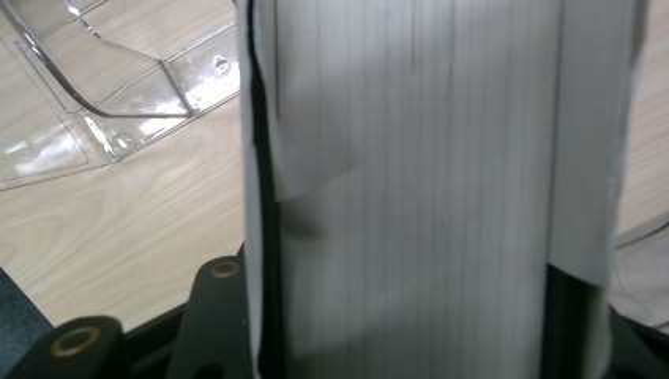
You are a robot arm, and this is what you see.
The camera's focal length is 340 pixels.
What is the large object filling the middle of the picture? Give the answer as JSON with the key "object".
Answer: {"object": "thick book"}
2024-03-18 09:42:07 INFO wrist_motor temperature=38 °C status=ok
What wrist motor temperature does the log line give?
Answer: 38 °C
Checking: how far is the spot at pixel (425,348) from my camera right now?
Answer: I'd estimate 62 millimetres.
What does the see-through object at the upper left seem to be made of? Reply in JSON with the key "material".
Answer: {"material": "clear plastic"}
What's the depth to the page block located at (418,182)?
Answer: I'd estimate 58 millimetres.
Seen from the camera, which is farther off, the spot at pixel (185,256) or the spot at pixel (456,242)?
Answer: The spot at pixel (185,256) is the farther one.
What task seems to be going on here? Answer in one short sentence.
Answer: The gripper seems to be picking up or holding a thick book.
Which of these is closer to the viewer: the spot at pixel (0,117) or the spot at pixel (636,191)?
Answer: The spot at pixel (0,117) is nearer the lens.
